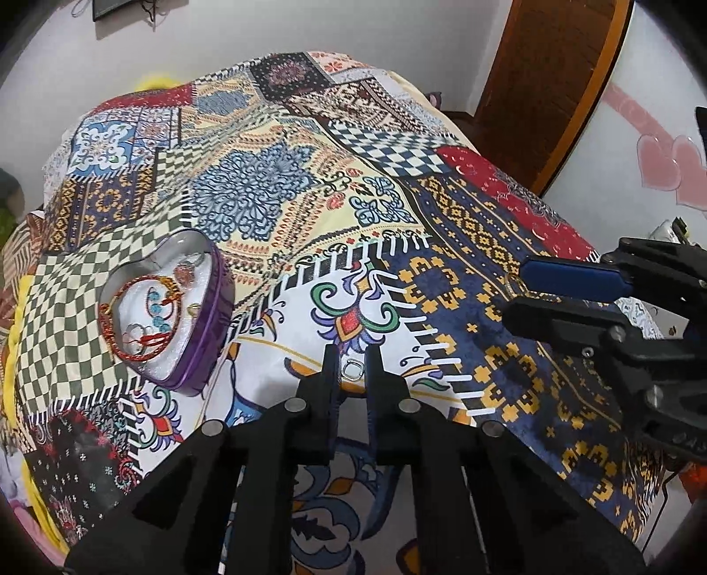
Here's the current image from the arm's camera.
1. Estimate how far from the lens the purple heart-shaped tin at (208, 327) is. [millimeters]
133 millimeters
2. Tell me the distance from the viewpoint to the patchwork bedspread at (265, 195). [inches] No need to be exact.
8 inches
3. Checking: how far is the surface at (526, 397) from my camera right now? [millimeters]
107 millimeters
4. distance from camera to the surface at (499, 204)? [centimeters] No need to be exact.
22 centimeters
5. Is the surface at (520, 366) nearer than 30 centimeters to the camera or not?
yes
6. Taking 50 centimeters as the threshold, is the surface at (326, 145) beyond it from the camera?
no
